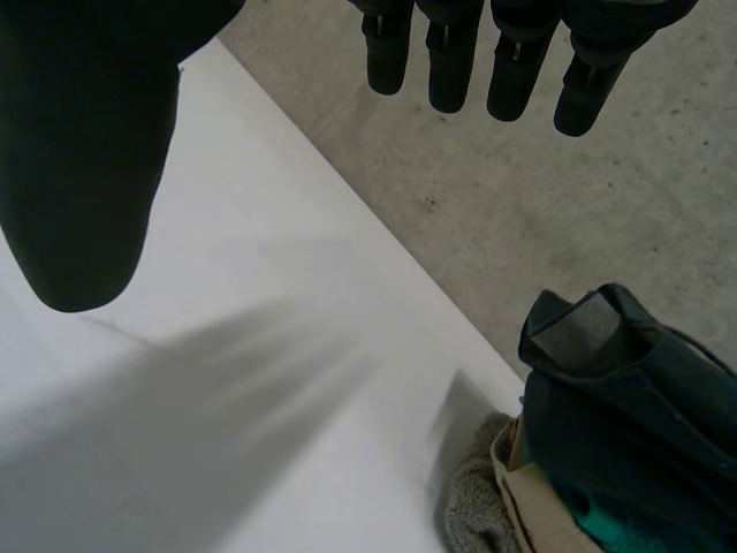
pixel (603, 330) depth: 251 millimetres
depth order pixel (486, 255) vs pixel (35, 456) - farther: Pixel (486, 255)
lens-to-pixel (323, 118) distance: 712 millimetres
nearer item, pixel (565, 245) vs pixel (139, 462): Pixel (139, 462)
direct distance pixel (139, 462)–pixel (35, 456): 37 millimetres
